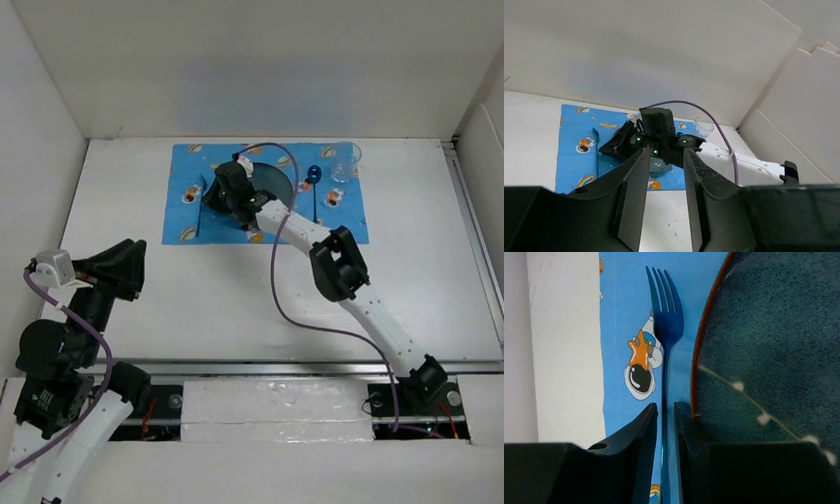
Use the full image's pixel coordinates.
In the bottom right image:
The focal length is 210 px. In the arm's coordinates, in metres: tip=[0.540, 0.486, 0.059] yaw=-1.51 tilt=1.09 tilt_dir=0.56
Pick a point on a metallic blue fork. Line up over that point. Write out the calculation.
Metallic blue fork: pixel (665, 325)
Where the gripper would land: (676, 405)
Error right in the picture ≈ -0.002 m
Error up in the picture ≈ 0.058 m
Picture right, in the arm's axes = (cos(yaw), sin(yaw)) = (cos(-1.51), sin(-1.51)) = (0.061, -0.998)
Picture up, in the arm's axes = (-sin(yaw), cos(yaw)) = (0.998, 0.061)
Move = error right · picture right + error up · picture up = -0.002 · (0.061, -0.998) + 0.058 · (0.998, 0.061) = (0.058, 0.006) m
New position = tip + move = (0.540, 0.486) + (0.058, 0.006) = (0.598, 0.492) m
Distance to move = √(0.058² + 0.006²) = 0.058 m
Lined up before moving (within 0.02 m)? 0.058 ≥ 0.02, so no
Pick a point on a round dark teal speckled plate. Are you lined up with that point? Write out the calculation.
Round dark teal speckled plate: pixel (766, 346)
Where the gripper would land: (676, 405)
Error right in the picture ≈ 0.072 m
Error up in the picture ≈ 0.033 m
Picture right, in the arm's axes = (cos(yaw), sin(yaw)) = (cos(-1.51), sin(-1.51)) = (0.061, -0.998)
Picture up, in the arm's axes = (-sin(yaw), cos(yaw)) = (0.998, 0.061)
Move = error right · picture right + error up · picture up = 0.072 · (0.061, -0.998) + 0.033 · (0.998, 0.061) = (0.037, -0.070) m
New position = tip + move = (0.540, 0.486) + (0.037, -0.070) = (0.577, 0.416) m
Distance to move = √(0.037² + (-0.070)²) = 0.079 m
Lined up (within 0.02 m)? 0.079 ≥ 0.02, so no
